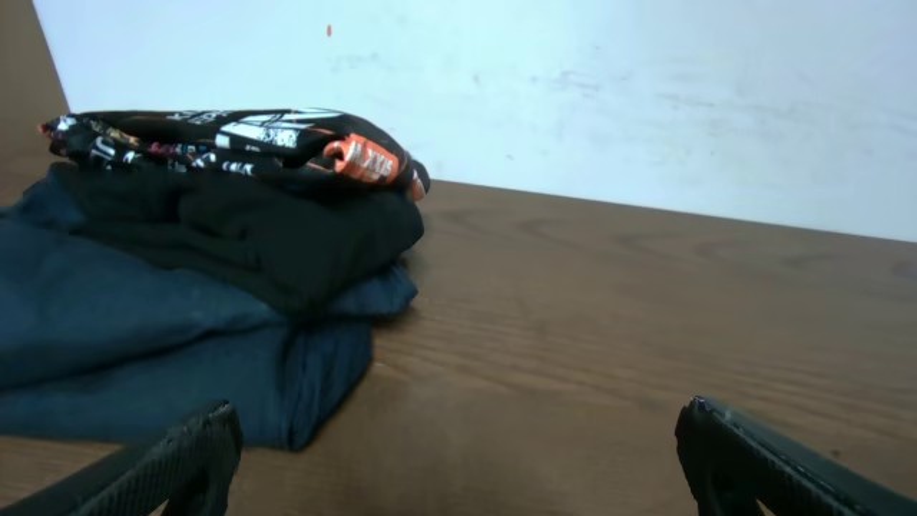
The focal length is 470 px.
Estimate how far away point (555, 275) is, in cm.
45.3
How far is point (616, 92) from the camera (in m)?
0.550
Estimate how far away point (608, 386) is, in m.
0.337
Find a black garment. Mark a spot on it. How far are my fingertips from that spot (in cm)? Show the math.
Where the fingertips would meet: pixel (457, 423), depth ≈ 9.5 cm
Black garment: pixel (288, 245), depth ≈ 26.1 cm
Forward = object depth − fingertip depth = 26.1 − 9.5 = 16.6 cm
Right of the fingertips ≈ -9.7 cm
Down from the fingertips ≈ -4.1 cm
Total distance = √(forward² + right² + down²) = √(16.6² + (-9.7)² + (-4.1)²) = 19.7 cm
